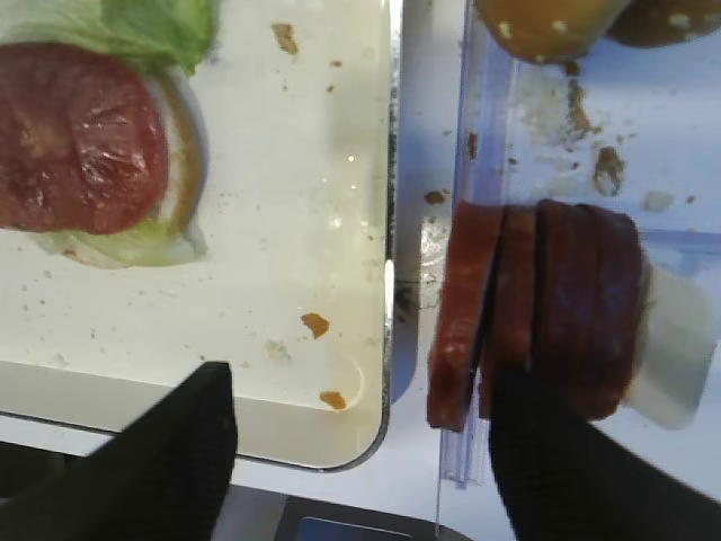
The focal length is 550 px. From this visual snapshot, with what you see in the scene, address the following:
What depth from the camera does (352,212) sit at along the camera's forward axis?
0.197 metres

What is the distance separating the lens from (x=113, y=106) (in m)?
0.178

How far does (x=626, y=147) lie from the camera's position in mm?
172

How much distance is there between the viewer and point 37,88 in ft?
0.570

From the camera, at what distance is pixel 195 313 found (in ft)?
0.741

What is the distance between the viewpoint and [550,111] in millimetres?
174

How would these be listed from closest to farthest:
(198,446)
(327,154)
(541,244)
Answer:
(198,446) → (541,244) → (327,154)

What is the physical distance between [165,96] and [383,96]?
0.074 meters

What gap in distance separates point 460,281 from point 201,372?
6.0cm

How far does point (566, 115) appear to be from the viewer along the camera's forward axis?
17.3cm

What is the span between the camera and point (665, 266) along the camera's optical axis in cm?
18.0

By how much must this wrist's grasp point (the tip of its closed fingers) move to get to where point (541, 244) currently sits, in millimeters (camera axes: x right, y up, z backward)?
(44, 35, -18)

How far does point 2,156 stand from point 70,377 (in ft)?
0.369

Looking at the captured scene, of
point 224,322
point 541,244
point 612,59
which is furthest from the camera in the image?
point 224,322

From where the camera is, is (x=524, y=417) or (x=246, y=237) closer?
(x=524, y=417)

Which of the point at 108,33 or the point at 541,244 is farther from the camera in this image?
the point at 108,33

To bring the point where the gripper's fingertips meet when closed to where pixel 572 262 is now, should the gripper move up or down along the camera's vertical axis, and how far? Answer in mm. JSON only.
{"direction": "up", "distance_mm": 31}

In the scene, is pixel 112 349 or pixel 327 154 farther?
pixel 112 349

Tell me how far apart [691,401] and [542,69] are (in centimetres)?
10.3

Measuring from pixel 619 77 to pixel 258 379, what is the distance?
0.171 metres

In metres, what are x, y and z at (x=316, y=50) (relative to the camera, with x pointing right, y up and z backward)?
(-0.016, 0.067, -0.182)

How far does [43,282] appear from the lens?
0.239 m

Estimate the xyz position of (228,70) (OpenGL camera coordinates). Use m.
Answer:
(-0.047, 0.063, -0.191)

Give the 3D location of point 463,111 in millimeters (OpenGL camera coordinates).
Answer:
(33, 46, -180)

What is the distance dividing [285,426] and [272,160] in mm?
105

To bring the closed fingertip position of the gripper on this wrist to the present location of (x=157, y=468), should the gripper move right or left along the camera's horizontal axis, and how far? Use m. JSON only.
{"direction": "left", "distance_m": 0.030}

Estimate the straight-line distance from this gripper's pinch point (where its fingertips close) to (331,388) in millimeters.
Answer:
105
